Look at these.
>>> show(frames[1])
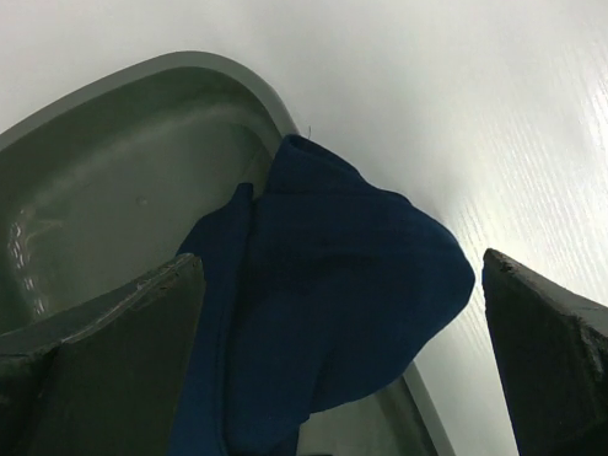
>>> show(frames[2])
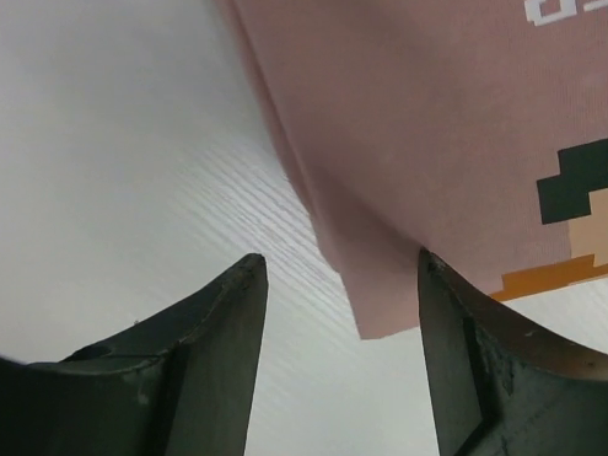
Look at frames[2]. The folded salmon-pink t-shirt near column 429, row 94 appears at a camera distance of 13.9 cm.
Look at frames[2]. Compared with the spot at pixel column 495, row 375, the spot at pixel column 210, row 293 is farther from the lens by 3.9 cm.
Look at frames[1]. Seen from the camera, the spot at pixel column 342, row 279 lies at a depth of 23.1 cm.
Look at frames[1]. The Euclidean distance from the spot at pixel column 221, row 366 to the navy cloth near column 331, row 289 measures 6.1 cm.
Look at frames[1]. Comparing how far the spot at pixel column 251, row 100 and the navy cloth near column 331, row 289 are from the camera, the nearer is the navy cloth near column 331, row 289.
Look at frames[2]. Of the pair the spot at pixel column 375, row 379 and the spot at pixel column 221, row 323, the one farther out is the spot at pixel column 375, row 379.
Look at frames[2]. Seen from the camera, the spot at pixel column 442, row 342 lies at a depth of 10.8 cm.
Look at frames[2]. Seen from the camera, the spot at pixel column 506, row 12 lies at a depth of 12.6 cm.
